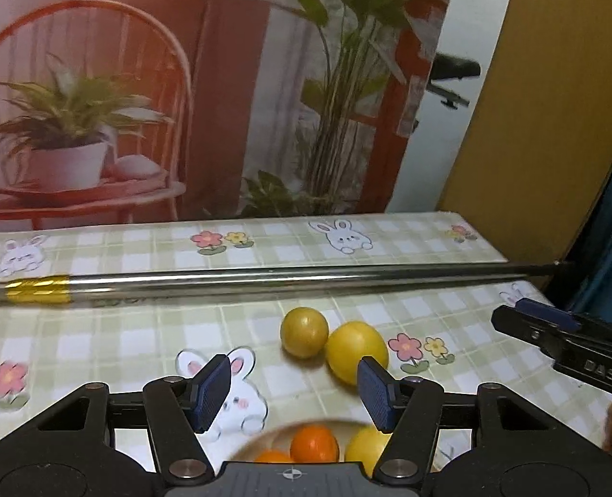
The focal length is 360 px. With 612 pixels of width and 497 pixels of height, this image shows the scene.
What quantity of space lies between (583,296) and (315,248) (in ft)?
1.98

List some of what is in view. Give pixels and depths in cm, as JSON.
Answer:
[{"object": "bowl", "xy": [251, 448], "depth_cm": 22.2}]

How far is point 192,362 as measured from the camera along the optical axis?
29.9cm

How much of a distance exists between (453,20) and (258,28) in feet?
2.56

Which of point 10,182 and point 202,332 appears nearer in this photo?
point 202,332

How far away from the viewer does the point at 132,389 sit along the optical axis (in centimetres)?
26.1

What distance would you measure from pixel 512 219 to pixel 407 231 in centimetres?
26.1

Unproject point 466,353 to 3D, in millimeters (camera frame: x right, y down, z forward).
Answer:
(189, 119, 379)

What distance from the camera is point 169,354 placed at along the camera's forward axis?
30.0 cm

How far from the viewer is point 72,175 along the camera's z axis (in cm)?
51.3

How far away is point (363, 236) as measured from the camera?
54.5 cm

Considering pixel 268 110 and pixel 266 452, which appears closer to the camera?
pixel 266 452

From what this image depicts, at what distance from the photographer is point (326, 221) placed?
56.2cm

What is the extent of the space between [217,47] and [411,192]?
35.13 inches

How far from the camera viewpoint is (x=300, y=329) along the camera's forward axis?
0.32 metres

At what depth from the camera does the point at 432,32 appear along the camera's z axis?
2.073 ft

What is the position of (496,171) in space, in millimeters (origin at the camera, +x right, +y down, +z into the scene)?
(380, -161, 639)

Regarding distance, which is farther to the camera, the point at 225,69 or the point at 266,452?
the point at 225,69
